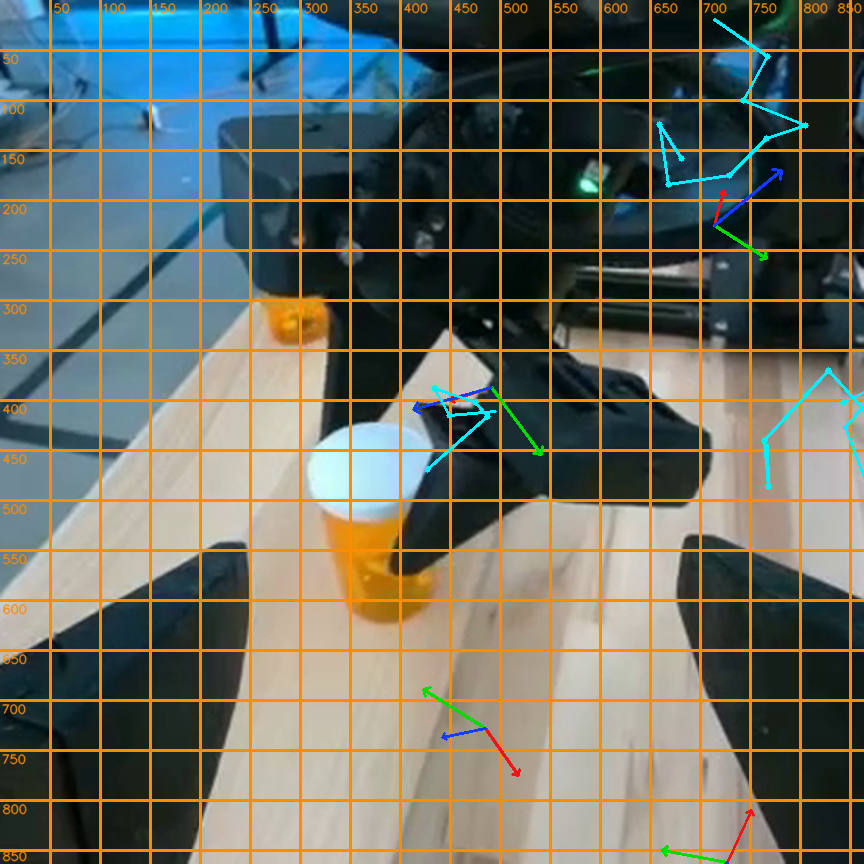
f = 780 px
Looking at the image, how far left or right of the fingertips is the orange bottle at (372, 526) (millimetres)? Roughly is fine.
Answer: Left by 17 millimeters.
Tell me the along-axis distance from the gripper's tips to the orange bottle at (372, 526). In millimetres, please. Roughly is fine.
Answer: Around 144 millimeters.
